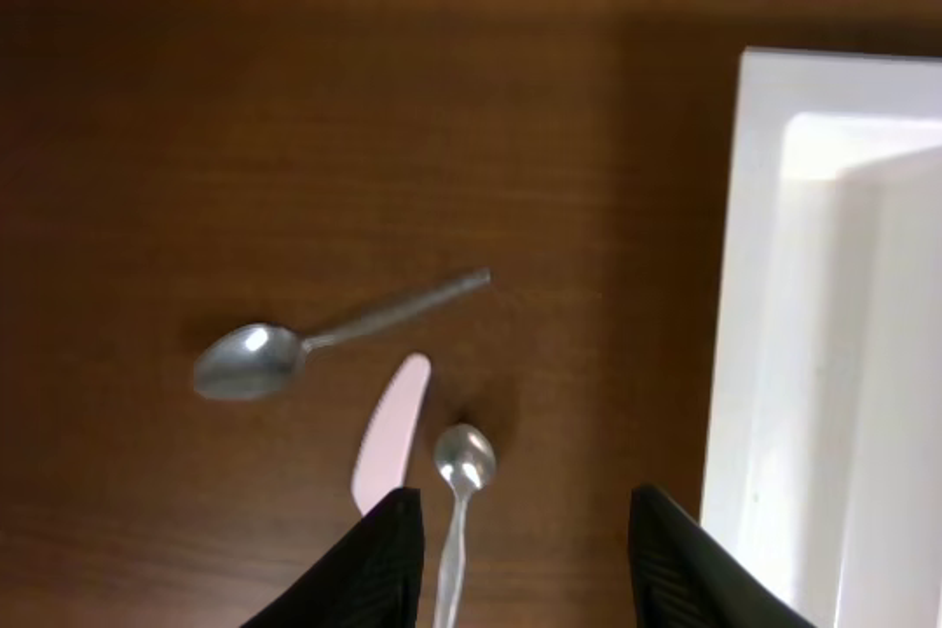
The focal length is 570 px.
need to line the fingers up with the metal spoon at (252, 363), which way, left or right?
Confirmed: left.
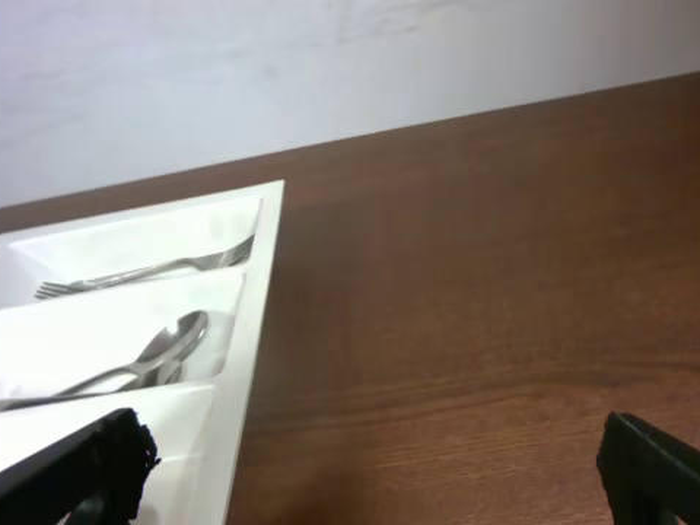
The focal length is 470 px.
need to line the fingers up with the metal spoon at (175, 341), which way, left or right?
Confirmed: left.
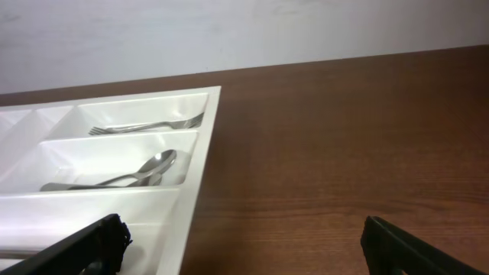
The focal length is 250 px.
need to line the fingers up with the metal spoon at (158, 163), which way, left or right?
Confirmed: left.
